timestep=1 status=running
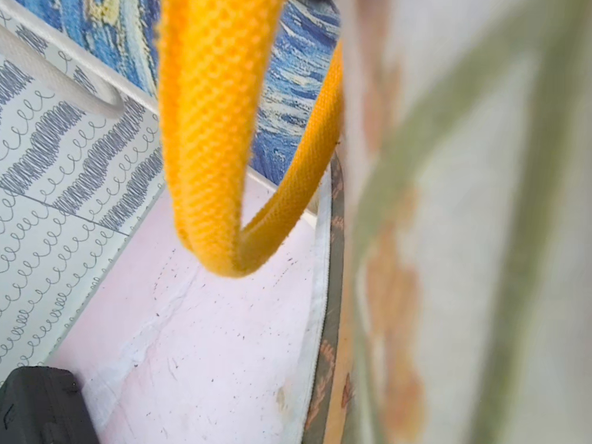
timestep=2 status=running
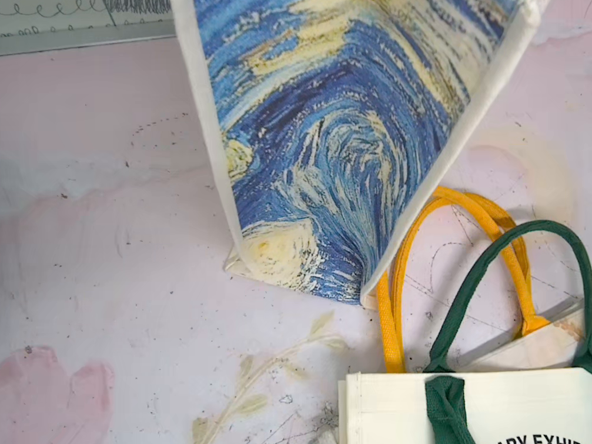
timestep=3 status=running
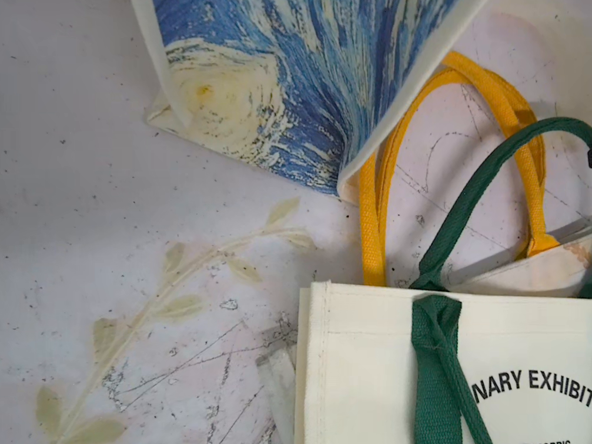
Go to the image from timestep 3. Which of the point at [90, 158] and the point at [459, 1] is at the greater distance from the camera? The point at [90, 158] sits farther back.
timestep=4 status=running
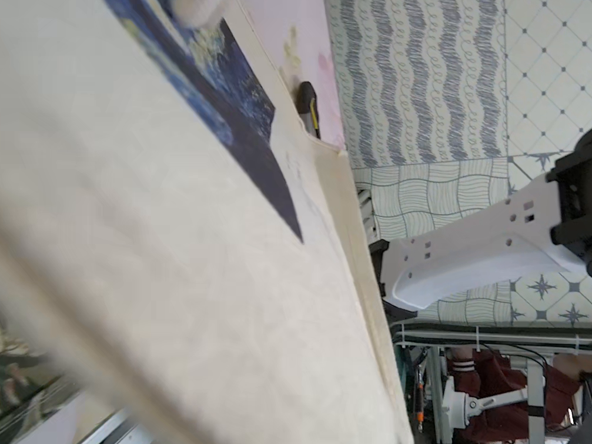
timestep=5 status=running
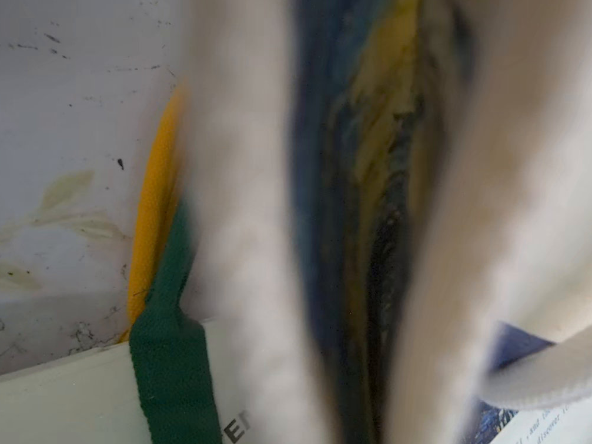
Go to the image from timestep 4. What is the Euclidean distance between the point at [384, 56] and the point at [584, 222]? They're about 53.6 centimeters apart.
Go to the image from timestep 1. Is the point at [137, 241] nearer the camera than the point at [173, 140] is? Nope.
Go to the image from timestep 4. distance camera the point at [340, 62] Its depth is about 72.2 centimeters.
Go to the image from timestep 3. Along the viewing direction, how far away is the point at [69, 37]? It's about 29.6 centimeters away.
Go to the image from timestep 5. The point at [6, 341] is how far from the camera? About 22.9 centimeters.
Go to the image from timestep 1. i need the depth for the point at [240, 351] I'd estimate 40.5 centimeters.
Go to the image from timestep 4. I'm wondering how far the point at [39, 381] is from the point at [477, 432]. That's roughly 154.6 centimeters.
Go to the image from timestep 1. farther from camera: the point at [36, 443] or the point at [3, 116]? The point at [3, 116], I'd say.
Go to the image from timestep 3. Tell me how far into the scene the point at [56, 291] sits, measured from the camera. Its depth is about 26.8 centimeters.
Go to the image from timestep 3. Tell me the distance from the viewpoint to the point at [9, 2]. Approximately 29.6 centimeters.
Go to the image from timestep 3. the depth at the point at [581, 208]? I'd estimate 32.5 centimeters.
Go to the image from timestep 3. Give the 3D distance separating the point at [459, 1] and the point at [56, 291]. approx 25.9 centimeters
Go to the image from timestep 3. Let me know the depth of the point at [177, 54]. Close to 22.4 centimeters.
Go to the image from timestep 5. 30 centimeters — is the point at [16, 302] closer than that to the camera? Yep.
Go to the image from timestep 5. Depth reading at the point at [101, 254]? It's 24.9 centimeters away.
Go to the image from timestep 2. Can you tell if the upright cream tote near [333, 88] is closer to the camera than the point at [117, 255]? Yep.
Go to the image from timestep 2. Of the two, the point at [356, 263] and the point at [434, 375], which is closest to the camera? The point at [434, 375] is closest.
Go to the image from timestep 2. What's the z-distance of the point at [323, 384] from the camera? 35.1 centimeters or so.
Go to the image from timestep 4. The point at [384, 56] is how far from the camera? That's 67.9 centimeters.
